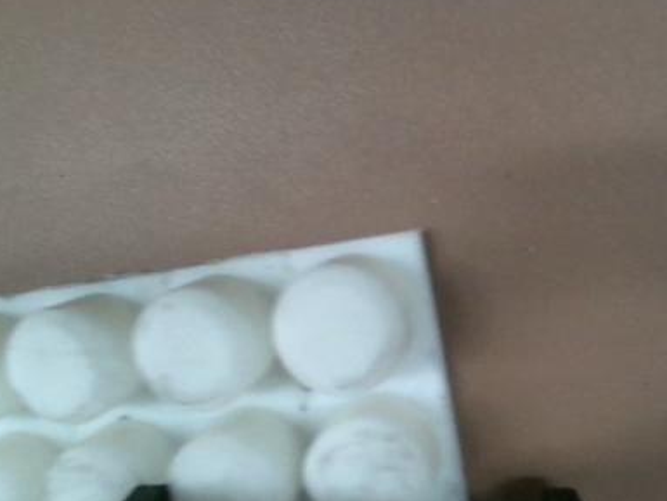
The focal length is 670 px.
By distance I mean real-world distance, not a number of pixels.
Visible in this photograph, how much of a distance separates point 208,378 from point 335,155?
5.5 cm

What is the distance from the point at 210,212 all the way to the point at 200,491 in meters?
0.06

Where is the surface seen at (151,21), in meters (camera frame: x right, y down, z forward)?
(-0.040, -0.051, 0.156)

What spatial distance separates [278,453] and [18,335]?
6.2 cm

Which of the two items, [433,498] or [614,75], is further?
[433,498]

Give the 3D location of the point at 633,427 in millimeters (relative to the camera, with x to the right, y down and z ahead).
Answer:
(66, 39, 140)

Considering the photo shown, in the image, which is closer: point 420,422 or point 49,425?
point 420,422

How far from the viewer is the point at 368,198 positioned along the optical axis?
0.15 meters

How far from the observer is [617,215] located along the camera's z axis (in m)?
0.14

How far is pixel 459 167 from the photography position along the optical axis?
142mm

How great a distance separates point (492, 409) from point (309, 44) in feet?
0.30

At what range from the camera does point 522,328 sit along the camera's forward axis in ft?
0.47

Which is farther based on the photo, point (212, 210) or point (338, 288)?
point (212, 210)

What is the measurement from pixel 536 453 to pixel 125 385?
0.309 feet

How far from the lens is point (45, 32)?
164 millimetres

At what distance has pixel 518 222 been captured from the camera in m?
0.14

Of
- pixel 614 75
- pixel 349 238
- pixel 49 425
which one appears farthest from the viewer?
pixel 49 425

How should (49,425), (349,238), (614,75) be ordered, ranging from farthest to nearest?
(49,425) > (349,238) > (614,75)

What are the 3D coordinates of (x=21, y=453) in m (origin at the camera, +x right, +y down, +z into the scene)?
(-0.075, 0.050, 0.171)

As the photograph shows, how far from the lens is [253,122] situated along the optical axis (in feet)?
0.50

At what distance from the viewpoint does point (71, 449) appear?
0.16 m

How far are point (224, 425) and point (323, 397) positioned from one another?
23 mm

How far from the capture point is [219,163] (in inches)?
6.19
